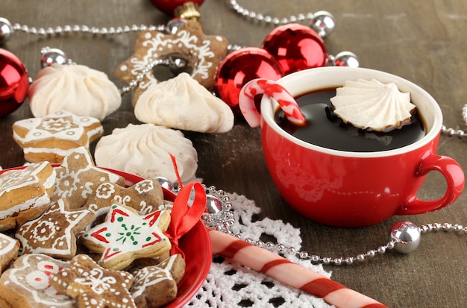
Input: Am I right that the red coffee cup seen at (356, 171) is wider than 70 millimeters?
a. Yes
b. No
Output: a
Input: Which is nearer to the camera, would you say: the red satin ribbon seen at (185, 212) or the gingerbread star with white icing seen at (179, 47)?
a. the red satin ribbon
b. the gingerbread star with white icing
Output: a
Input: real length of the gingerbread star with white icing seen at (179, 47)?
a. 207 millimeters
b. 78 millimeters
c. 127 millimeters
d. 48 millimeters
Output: b
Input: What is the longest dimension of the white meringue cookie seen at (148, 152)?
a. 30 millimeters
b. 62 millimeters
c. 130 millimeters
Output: b
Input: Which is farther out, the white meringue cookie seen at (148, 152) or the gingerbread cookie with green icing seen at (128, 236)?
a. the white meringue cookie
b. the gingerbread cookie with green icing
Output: a
